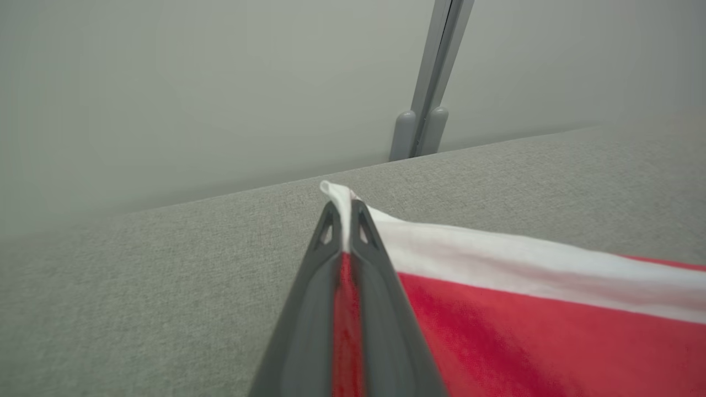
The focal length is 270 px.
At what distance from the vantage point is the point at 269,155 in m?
0.503

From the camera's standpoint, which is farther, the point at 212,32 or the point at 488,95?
the point at 488,95

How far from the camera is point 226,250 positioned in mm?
178

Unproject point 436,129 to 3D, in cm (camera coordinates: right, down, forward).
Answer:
(17.2, -12.5, 54.3)

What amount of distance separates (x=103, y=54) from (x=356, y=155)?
0.409 meters

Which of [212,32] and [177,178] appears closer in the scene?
[212,32]

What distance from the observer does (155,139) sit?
425 millimetres

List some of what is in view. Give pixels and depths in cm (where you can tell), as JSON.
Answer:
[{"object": "garment", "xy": [496, 309]}, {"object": "grey post", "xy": [427, 110], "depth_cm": 51.3}]

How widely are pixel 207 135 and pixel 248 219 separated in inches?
12.39

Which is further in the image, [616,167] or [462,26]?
[462,26]

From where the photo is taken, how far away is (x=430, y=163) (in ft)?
0.837

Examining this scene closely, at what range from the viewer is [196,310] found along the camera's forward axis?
14.8cm

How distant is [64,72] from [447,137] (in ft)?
2.066

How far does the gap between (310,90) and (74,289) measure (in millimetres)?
366

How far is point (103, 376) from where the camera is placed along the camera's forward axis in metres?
0.124

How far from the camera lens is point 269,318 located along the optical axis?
0.145 metres

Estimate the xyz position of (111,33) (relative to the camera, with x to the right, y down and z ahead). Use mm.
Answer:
(-289, -191, 311)

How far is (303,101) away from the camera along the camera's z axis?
0.442 meters
